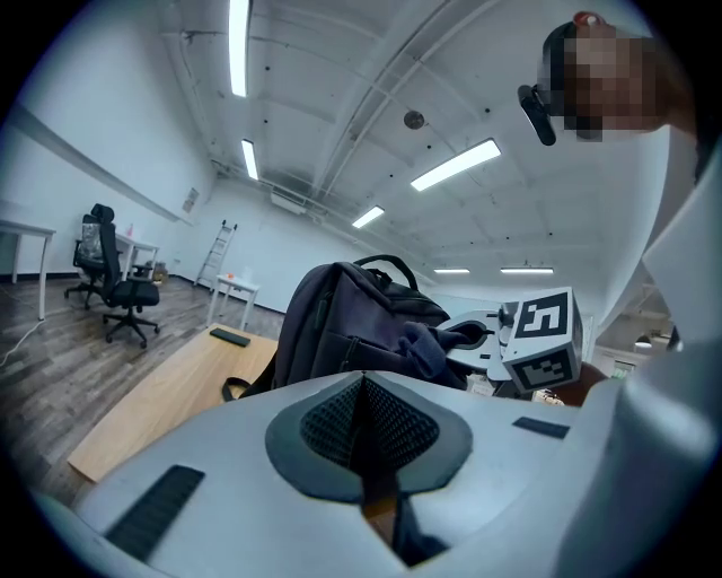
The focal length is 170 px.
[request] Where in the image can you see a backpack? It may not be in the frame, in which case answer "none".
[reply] (351, 329)
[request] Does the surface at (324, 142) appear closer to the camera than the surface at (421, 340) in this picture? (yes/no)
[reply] no
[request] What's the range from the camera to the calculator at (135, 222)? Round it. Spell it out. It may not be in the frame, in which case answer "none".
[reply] none
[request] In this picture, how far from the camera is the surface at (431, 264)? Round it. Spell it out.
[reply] six hundred nine centimetres
